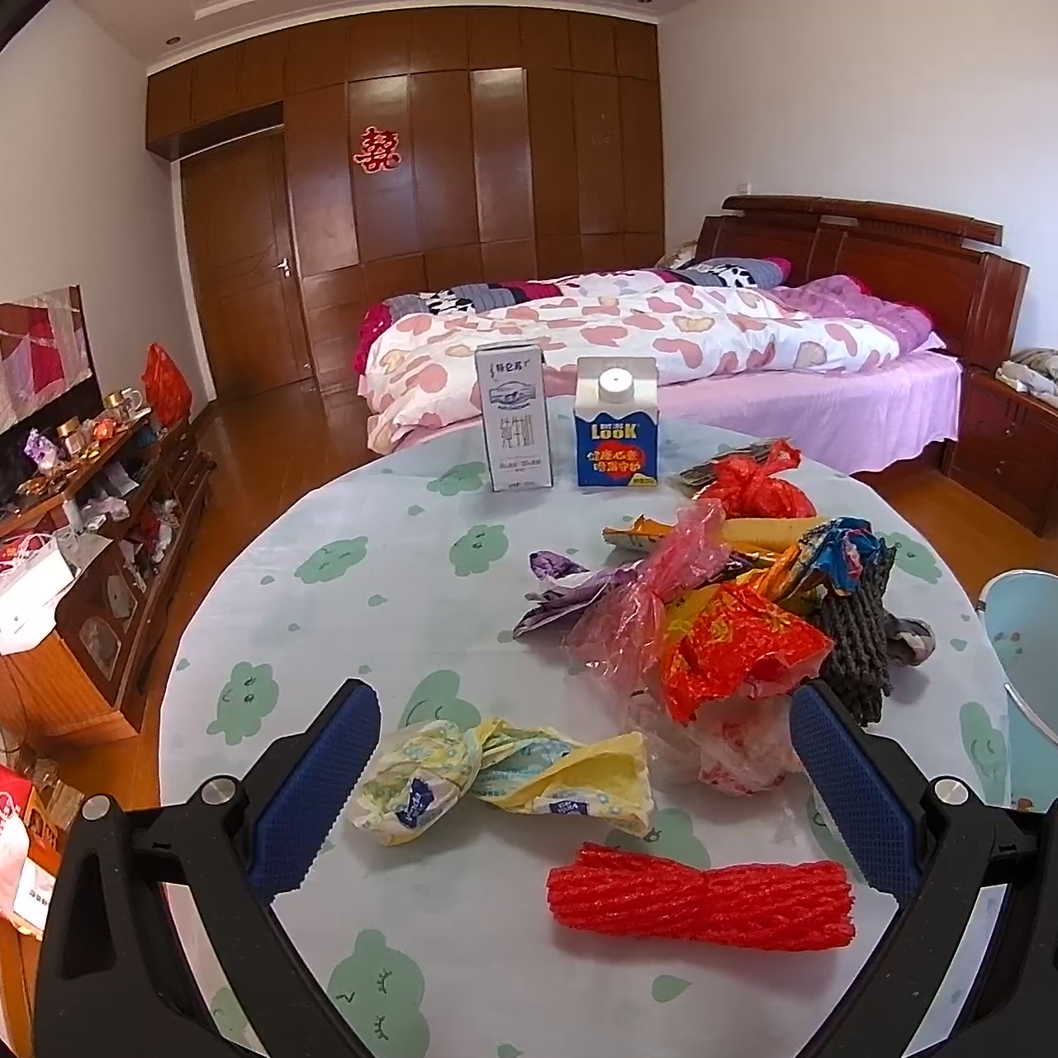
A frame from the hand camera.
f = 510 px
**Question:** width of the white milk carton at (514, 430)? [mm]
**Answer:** 56 mm

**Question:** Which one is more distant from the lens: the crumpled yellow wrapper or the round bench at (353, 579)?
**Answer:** the round bench

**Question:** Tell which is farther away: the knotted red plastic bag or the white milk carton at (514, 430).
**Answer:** the white milk carton

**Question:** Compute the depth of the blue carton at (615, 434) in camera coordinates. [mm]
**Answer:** 433 mm

